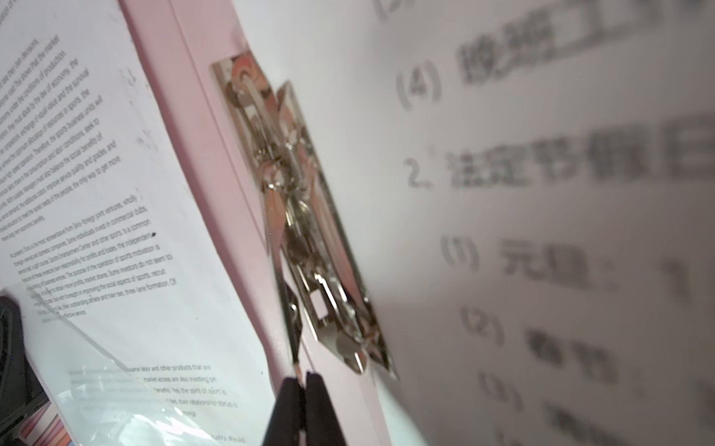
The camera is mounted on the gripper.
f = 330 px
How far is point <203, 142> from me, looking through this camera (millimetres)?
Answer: 105
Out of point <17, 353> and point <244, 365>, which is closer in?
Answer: point <244, 365>
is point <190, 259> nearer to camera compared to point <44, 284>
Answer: yes
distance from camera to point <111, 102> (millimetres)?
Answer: 110
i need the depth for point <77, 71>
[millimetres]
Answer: 111
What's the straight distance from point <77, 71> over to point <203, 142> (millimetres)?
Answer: 65
